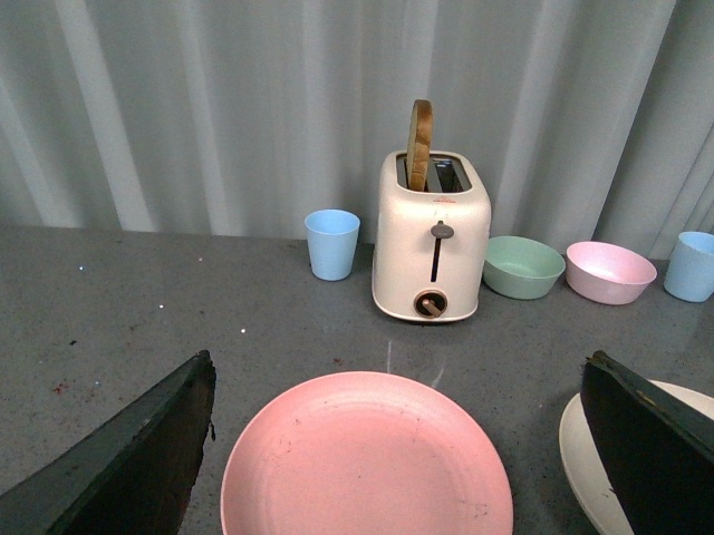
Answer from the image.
Looking at the pink plate located at <353, 451> and the toaster located at <432, 231>, the camera sits closer to the pink plate.
For the toaster located at <432, 231>, the width is 126 mm.
